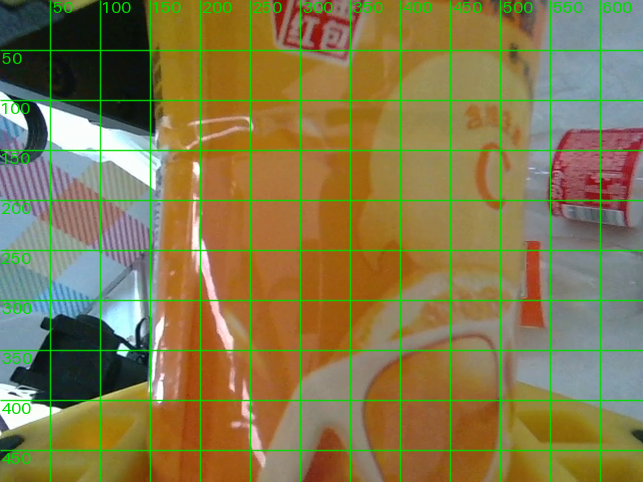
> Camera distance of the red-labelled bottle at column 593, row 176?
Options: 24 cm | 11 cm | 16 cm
24 cm
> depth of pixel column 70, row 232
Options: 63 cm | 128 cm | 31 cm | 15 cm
63 cm
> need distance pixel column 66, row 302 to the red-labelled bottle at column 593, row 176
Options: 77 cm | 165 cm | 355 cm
77 cm
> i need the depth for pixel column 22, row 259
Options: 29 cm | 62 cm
62 cm
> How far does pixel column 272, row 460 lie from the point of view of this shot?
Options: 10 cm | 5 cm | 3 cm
5 cm
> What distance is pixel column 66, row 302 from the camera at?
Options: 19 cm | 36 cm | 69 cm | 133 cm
69 cm
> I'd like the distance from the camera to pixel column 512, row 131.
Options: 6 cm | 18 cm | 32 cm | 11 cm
6 cm
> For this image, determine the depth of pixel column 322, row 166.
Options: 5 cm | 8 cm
5 cm
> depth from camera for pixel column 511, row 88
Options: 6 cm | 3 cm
6 cm
